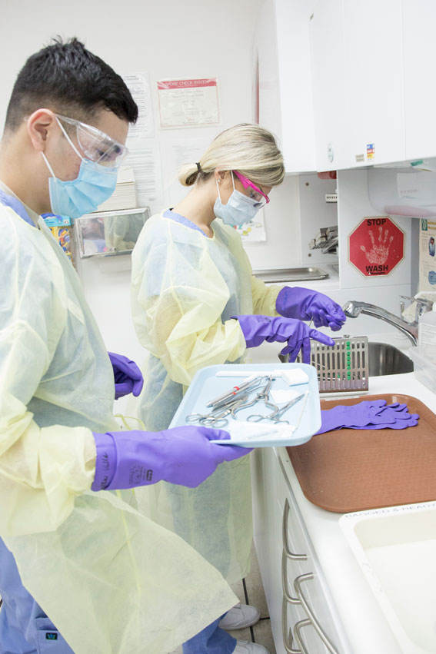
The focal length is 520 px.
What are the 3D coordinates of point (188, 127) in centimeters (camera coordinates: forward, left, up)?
(241, 14, 92)

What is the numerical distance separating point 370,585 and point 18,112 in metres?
0.90

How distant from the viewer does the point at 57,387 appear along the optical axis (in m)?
0.89

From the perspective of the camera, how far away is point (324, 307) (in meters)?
1.64

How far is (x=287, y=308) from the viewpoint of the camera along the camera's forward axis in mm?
1722

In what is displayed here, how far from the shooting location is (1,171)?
35.1 inches

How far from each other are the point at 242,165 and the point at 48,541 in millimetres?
972

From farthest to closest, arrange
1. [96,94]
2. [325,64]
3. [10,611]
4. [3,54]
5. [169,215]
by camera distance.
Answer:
[3,54] → [325,64] → [169,215] → [10,611] → [96,94]

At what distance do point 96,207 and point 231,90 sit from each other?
1.62m

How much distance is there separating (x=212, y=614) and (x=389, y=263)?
4.57 ft

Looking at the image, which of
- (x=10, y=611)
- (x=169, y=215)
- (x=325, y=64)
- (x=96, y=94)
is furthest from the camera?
(x=325, y=64)

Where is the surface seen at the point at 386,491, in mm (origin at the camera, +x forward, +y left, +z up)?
(946, -307, -300)

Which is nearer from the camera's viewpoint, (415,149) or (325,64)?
(415,149)

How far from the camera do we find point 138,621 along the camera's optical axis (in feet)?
3.30

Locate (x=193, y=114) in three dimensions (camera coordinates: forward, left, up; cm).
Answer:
(239, 11, 98)

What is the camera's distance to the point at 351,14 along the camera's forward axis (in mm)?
1344

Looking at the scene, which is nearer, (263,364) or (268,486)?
(263,364)

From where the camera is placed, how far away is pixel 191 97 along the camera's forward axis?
2373mm

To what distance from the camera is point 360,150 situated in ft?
4.51

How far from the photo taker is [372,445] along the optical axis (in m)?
1.12

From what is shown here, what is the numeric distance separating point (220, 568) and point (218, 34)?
7.13 ft

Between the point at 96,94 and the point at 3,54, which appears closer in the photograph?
the point at 96,94

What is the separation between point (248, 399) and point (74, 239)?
1.66m
